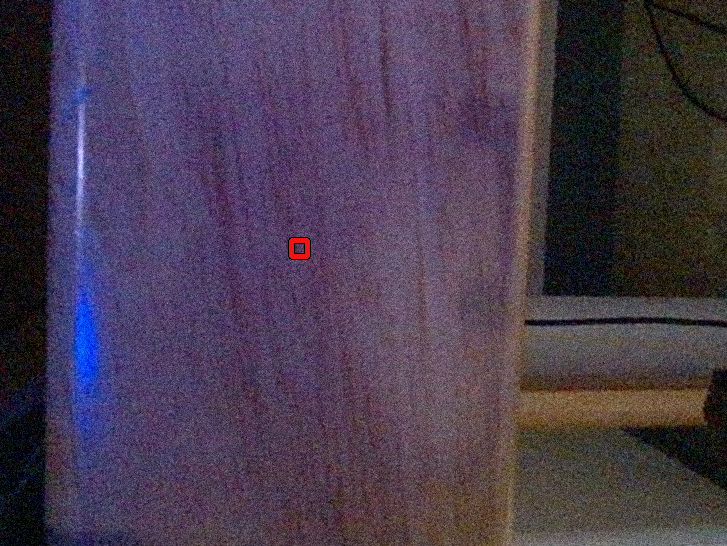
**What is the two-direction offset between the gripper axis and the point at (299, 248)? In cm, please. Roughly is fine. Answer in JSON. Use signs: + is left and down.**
{"left_cm": 1, "down_cm": -3}

